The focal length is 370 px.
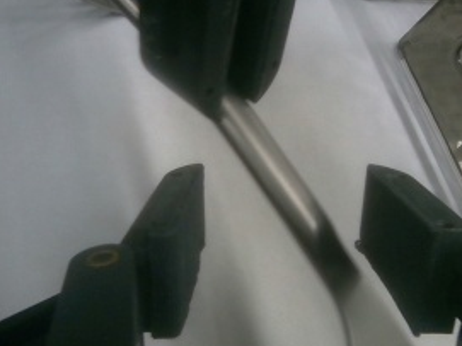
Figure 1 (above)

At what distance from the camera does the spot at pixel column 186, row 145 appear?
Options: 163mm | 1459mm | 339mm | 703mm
163mm
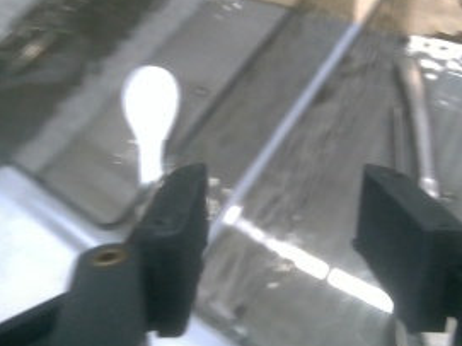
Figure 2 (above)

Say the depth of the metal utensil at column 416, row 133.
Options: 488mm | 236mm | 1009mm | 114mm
236mm
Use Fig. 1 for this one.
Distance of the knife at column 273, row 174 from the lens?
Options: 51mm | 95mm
95mm
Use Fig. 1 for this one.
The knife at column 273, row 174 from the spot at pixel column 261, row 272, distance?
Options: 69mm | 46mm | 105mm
69mm
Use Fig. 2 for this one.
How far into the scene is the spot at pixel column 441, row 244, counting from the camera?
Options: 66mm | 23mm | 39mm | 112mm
66mm
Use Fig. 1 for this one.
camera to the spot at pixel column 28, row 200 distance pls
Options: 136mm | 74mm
136mm
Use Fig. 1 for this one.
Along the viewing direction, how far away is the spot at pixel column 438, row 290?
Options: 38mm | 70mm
70mm
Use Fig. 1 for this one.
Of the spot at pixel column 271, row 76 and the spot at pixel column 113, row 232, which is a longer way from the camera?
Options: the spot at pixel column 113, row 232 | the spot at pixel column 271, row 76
the spot at pixel column 113, row 232
